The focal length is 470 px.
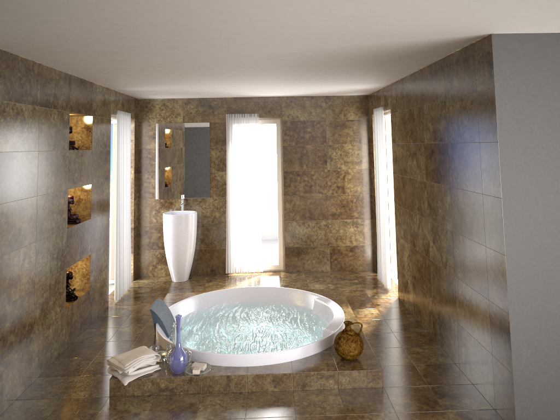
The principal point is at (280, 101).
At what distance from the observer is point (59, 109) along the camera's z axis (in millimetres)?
4220

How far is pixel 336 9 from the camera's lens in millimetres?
2489

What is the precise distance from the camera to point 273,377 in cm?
347

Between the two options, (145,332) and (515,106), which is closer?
(515,106)

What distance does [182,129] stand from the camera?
22.3ft

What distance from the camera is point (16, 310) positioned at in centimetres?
344

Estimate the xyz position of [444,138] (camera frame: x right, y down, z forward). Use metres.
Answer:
(1.39, 0.31, 3.97)

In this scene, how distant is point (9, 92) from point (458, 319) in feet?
12.6

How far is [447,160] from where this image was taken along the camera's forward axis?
12.9ft

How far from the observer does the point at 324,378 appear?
3479mm

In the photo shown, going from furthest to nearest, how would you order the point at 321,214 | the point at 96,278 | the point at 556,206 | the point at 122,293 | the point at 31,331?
the point at 321,214 > the point at 122,293 > the point at 96,278 > the point at 31,331 > the point at 556,206

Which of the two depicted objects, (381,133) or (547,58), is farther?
(381,133)

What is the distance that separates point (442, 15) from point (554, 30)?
96cm

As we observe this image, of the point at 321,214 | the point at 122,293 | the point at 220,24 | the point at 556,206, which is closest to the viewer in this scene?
the point at 220,24

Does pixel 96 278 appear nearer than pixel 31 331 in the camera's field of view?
No

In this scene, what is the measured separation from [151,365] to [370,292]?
3004 millimetres

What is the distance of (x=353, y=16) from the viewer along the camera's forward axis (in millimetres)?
2634

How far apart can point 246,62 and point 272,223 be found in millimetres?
5888

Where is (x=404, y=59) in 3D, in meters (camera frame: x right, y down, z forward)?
(1.07, -0.35, 4.04)

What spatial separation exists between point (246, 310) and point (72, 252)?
1.84 metres

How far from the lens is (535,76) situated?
10.2 ft

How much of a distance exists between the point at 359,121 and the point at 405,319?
2838 mm

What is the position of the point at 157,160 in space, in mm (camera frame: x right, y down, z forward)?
(-1753, 845, 6748)
